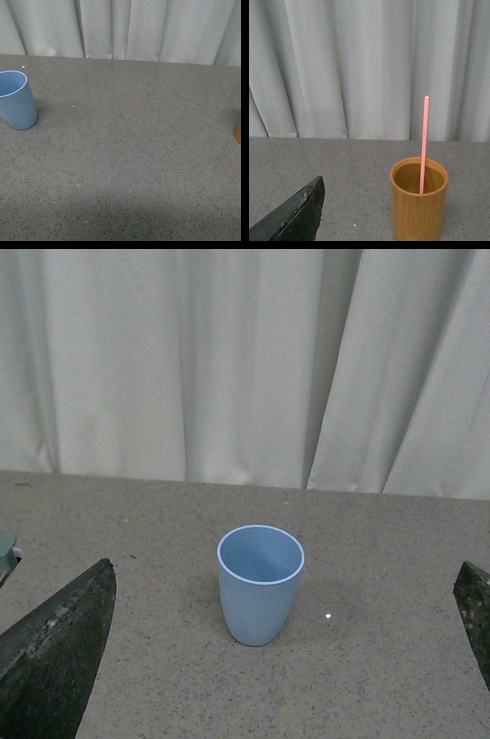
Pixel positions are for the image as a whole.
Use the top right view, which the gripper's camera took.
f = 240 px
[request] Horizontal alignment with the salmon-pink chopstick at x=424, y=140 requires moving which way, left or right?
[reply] right
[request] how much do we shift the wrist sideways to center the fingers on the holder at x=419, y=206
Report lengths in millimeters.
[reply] right: 22 mm
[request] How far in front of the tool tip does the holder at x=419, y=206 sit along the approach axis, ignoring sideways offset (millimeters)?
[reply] 144 mm
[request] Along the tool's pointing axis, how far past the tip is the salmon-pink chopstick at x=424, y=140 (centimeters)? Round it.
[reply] 23 cm
